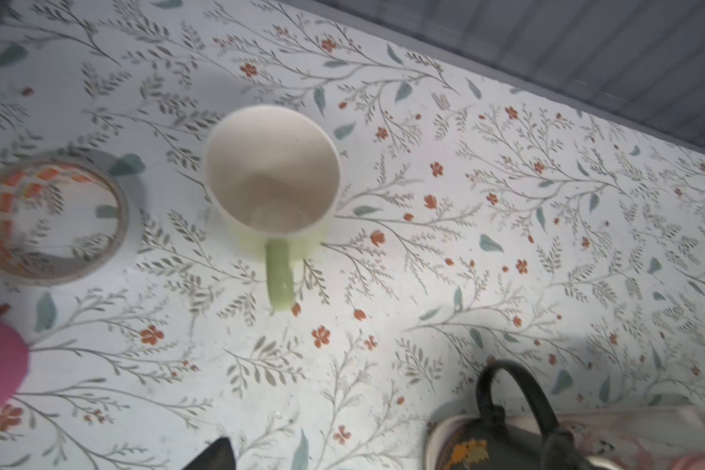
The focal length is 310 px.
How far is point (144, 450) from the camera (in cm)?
22.3
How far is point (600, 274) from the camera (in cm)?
39.1
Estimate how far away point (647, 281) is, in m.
0.413
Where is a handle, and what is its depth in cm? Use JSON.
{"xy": [281, 285], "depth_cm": 18.8}
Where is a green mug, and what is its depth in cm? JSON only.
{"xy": [272, 166], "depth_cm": 24.5}
